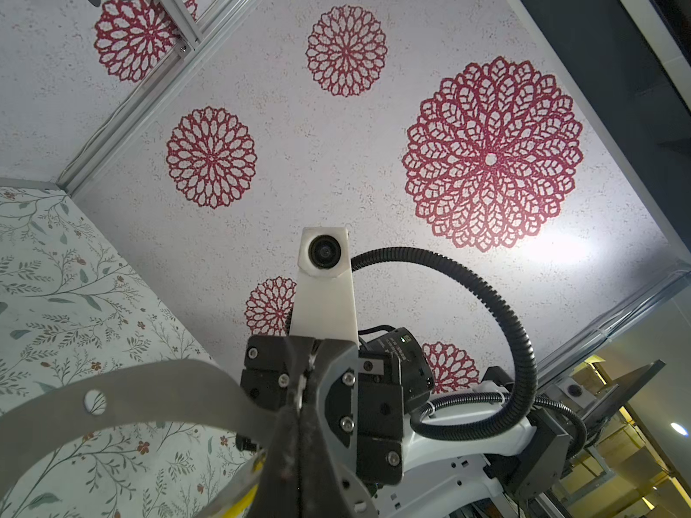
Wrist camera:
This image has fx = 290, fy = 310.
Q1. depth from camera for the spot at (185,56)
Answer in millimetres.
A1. Roughly 561 mm from the viewpoint.

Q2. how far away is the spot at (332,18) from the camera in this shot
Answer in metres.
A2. Estimated at 0.614 m.

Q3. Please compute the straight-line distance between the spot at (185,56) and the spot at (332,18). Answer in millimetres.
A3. Around 318 mm.

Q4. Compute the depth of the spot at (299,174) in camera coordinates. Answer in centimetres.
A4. Estimated at 65.4 cm.

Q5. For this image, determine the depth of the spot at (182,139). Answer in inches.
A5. I'd say 23.8 in.

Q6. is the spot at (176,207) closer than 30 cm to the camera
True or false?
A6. false

